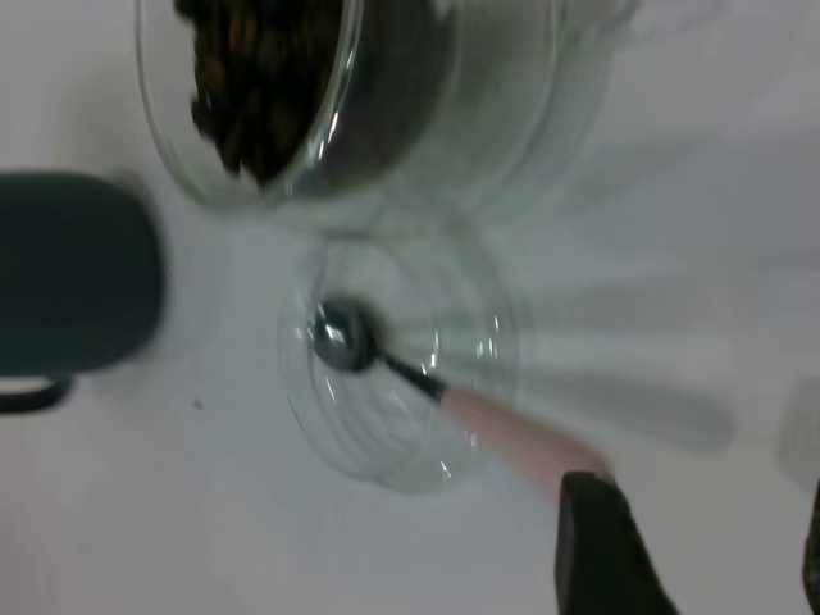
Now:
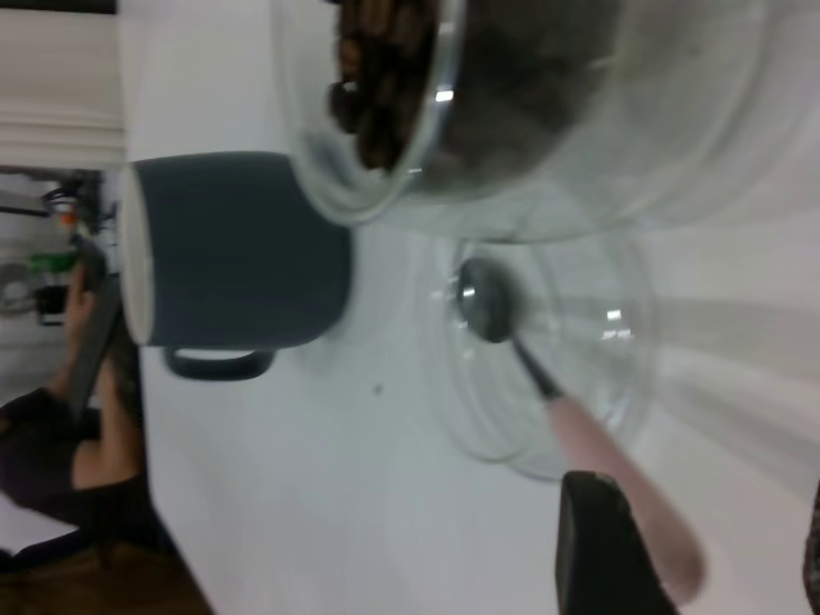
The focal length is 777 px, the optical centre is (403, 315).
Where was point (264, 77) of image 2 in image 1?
[50, 102]
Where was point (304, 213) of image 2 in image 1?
[115, 234]
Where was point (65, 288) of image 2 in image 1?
out of view
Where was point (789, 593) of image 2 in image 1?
hidden
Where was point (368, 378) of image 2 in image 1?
[186, 394]
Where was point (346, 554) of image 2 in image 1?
[162, 576]
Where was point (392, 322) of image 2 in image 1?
[213, 336]
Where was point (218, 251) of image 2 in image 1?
[28, 272]
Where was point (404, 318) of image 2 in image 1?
[226, 331]
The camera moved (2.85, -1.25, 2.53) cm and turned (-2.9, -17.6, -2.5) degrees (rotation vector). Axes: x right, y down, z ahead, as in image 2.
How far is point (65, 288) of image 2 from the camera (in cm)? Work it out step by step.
Same point in image 1: out of view, so can't triangulate
Estimated depth ≈ 244.7 cm
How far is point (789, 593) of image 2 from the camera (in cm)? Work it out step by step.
Same point in image 1: hidden, so can't triangulate
Estimated depth ≈ 16.7 cm
